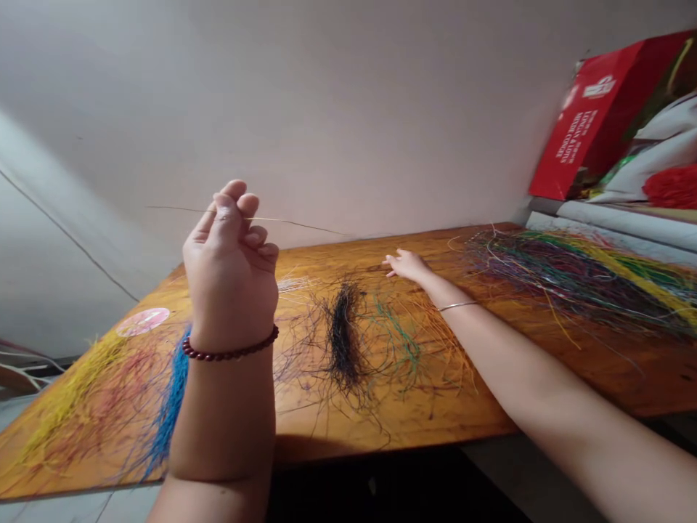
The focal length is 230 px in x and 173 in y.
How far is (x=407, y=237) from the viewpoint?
2.704ft

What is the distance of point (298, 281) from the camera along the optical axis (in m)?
0.606

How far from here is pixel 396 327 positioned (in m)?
0.442

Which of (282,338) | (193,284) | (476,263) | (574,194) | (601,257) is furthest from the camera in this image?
(574,194)

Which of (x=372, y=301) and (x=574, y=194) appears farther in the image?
(x=574, y=194)

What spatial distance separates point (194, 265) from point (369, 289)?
1.457ft

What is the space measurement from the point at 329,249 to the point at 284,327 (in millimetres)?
408

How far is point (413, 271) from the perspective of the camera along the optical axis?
42.8cm

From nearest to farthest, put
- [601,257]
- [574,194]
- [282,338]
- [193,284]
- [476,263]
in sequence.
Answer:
1. [193,284]
2. [282,338]
3. [601,257]
4. [476,263]
5. [574,194]

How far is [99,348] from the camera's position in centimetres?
42.7

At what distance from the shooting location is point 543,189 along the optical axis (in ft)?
2.497

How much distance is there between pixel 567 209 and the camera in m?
0.698

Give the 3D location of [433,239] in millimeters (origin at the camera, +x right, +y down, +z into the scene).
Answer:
(284, -98, 790)

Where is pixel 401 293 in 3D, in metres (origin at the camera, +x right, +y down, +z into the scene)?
(0.121, 0.097, 0.536)

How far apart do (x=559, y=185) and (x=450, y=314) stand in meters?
0.698

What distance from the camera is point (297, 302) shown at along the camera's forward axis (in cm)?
53.1

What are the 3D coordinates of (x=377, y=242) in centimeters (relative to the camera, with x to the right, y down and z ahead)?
(9.8, -8.7, 80.3)

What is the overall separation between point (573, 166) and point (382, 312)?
74.5 cm

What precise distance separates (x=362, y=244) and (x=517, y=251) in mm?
424

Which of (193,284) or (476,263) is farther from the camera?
(476,263)

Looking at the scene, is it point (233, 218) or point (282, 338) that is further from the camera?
point (282, 338)

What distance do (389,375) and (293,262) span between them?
0.496 metres

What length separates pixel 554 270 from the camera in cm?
46.5
